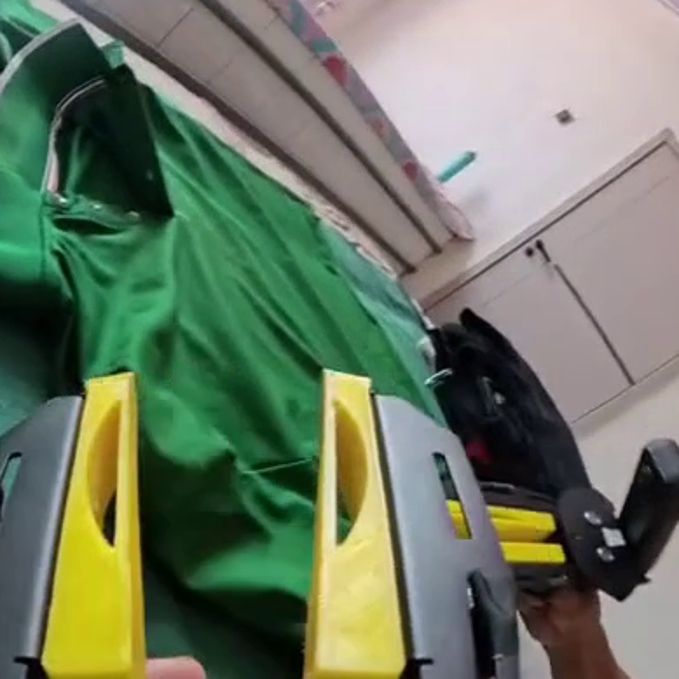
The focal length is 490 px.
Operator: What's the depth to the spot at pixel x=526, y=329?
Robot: 4.259 m.
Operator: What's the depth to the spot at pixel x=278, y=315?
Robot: 0.929 m.
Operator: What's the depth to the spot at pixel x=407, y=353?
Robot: 1.695 m.
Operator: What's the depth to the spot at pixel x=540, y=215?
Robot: 4.324 m.
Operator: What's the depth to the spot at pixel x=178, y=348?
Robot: 0.605 m.
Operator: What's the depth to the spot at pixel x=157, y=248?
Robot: 0.665 m.
